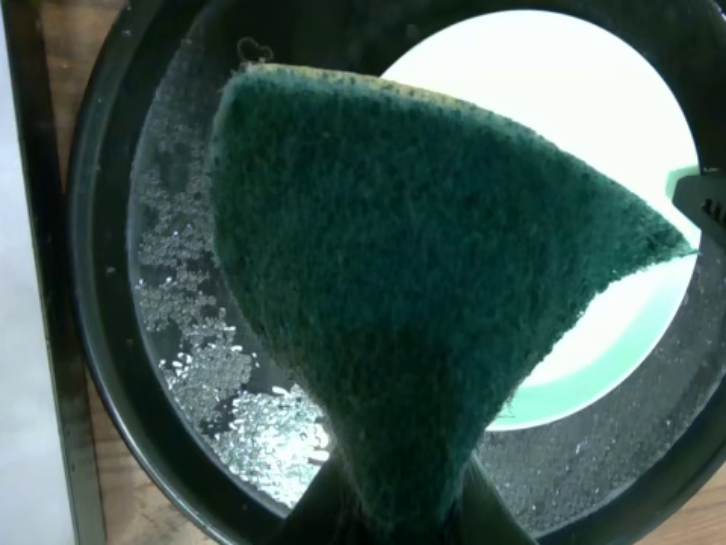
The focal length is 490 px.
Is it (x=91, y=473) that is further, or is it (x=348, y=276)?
(x=91, y=473)

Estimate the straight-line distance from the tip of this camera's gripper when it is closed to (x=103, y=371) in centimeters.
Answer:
14.8

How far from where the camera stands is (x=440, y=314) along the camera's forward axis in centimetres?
6.7

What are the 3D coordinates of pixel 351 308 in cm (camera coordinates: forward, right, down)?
(6.9, -0.1, 0.5)

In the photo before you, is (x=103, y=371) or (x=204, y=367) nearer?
(x=103, y=371)

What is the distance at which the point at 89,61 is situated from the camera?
0.193 metres

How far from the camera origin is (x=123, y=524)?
0.756 ft

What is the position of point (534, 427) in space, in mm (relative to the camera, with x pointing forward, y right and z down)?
(259, 93, 84)

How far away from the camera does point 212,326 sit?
220mm

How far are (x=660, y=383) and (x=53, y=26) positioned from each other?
0.334 m

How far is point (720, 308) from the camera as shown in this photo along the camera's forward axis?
26.6 cm

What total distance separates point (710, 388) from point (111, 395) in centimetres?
31.5

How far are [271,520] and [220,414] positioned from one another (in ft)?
0.193

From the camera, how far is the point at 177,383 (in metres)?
0.221

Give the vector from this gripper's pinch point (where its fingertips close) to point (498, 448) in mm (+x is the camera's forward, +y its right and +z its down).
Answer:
(163, 66, 61)

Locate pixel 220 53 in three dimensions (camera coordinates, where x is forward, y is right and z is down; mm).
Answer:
(199, -56, -87)

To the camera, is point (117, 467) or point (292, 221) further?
point (117, 467)

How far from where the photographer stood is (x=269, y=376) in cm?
22.9

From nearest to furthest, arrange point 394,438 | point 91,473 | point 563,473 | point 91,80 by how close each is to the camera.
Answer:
1. point 394,438
2. point 91,80
3. point 91,473
4. point 563,473

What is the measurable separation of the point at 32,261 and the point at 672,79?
0.988 ft

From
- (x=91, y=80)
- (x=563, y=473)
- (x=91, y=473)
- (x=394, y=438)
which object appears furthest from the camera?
(x=563, y=473)

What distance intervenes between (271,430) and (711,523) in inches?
11.48

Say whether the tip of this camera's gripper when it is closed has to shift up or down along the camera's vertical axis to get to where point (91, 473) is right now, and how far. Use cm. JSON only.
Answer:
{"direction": "down", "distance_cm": 5.2}

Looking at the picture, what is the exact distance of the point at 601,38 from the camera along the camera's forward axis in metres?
0.213

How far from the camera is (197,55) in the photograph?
19.8 cm

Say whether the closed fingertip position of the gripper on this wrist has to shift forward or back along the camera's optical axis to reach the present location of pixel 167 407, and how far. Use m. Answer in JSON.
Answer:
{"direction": "forward", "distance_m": 0.126}
